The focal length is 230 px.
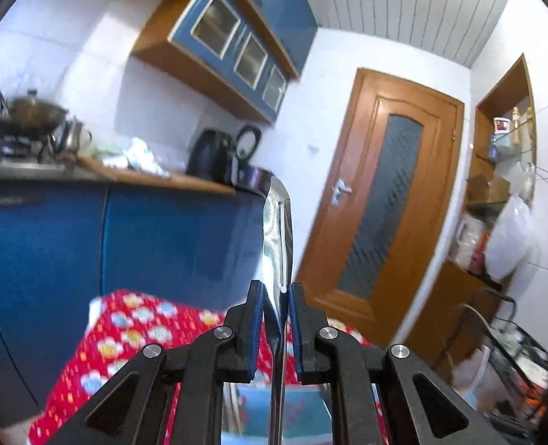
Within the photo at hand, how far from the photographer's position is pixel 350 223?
4.762 feet

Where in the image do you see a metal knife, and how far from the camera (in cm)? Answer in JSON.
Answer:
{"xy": [276, 230], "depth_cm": 13.7}

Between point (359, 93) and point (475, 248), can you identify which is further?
point (359, 93)

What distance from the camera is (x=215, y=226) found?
3.327 ft

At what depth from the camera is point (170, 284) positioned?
83.5 centimetres

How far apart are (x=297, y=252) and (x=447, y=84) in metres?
1.76

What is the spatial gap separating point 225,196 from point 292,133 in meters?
0.85

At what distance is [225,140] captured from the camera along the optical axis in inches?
45.60

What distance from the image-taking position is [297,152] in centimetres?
157.2

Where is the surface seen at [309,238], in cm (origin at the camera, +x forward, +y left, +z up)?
(154.1, -23.5, -10.7)

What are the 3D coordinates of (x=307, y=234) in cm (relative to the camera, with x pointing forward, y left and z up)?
(157.1, -22.6, -8.0)

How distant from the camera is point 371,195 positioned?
1.40m

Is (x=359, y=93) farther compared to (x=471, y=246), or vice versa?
(x=359, y=93)

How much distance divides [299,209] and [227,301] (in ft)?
2.54

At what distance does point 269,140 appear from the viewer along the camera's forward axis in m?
1.64

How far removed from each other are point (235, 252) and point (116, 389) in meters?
1.25

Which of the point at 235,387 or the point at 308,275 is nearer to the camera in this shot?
the point at 235,387

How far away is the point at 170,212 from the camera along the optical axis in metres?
0.73
